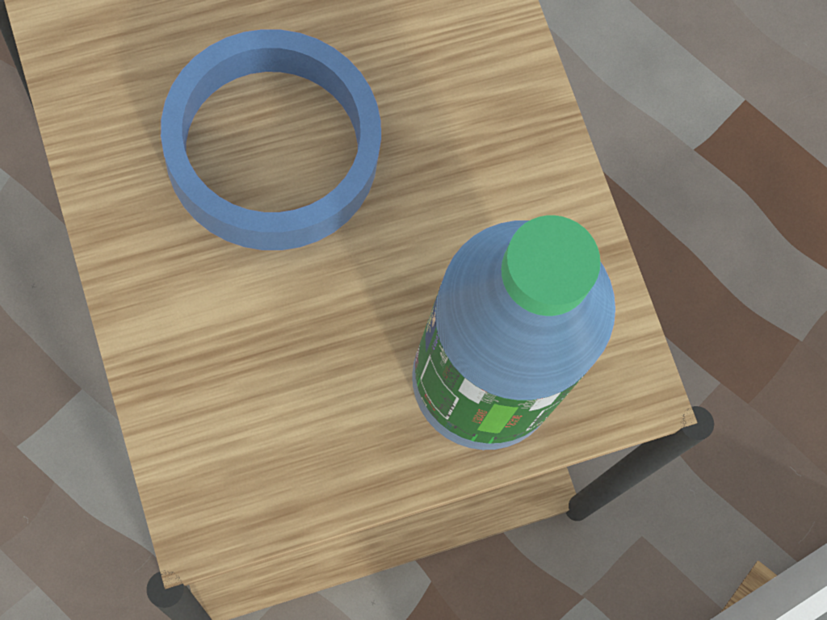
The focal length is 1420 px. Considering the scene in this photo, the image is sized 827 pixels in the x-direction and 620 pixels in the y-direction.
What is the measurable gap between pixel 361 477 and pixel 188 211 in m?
0.138

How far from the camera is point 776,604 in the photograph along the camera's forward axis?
28.94 inches

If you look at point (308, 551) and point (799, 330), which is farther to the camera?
point (799, 330)

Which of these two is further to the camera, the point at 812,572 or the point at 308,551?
the point at 308,551

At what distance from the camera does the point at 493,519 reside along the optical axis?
2.774ft

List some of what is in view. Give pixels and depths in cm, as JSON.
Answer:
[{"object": "bottle", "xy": [512, 330], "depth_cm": 47.1}]

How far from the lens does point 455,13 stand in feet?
2.147

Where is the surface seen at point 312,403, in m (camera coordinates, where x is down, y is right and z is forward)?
(0.039, -0.043, 0.598)

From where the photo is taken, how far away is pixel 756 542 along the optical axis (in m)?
0.867

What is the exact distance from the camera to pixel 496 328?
47.4 centimetres

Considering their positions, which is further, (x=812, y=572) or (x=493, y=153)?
(x=812, y=572)

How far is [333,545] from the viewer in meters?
0.833

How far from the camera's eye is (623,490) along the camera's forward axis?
0.744 m

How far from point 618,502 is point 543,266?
44.6cm

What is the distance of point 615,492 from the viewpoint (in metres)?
0.751

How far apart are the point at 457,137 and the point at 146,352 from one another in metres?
0.168

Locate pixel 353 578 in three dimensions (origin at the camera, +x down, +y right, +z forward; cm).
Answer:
(15.7, -3.5, 82.9)

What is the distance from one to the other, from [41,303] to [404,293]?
33.9cm
